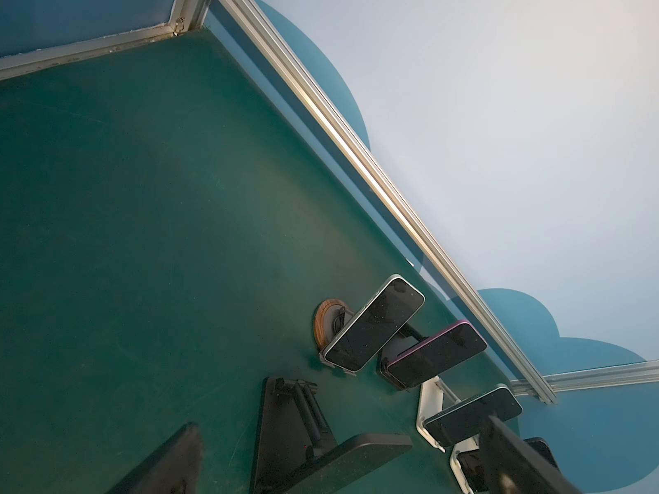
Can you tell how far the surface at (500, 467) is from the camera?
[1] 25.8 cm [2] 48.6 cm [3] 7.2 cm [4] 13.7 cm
[3]

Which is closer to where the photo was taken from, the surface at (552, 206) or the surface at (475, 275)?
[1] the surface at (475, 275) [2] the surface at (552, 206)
[2]

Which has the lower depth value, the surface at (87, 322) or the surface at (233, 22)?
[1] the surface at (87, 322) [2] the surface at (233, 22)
[1]

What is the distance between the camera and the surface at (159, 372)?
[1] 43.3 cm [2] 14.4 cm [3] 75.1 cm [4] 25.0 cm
[4]

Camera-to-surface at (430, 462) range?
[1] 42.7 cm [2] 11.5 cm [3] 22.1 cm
[1]

